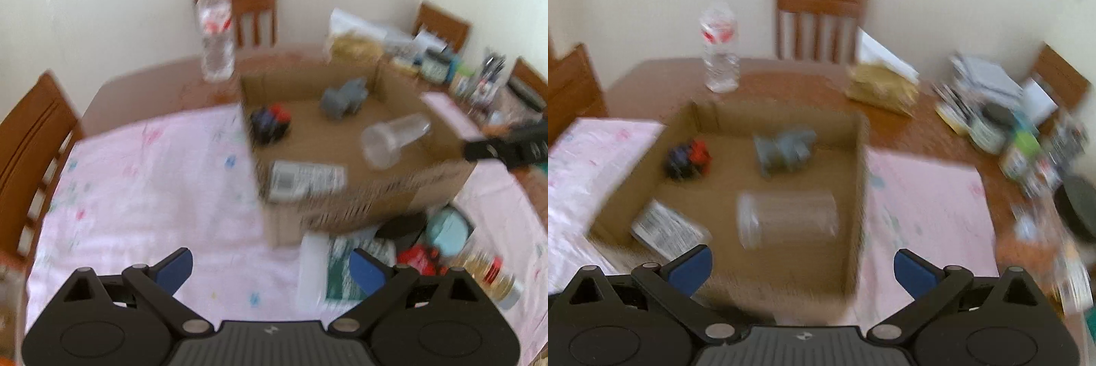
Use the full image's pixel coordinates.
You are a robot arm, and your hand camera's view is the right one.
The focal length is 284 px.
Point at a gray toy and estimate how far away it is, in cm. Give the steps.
Pixel: (783, 149)
Opposite edges: (757, 156), (812, 145)
Span in the image = sqrt((812 - 757)^2 + (156 - 145)^2) = 56 px
Real span: about 6.8 cm
Depth = focal length * real span / span in the image = 284 * 6.8 / 56 = 34.5 cm
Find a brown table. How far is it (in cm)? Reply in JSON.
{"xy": [661, 79], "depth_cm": 56.6}
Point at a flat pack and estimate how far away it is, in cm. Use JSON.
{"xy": [669, 229], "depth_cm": 27.7}
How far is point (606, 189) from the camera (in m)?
0.337
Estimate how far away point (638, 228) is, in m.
0.275
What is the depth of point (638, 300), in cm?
7.7
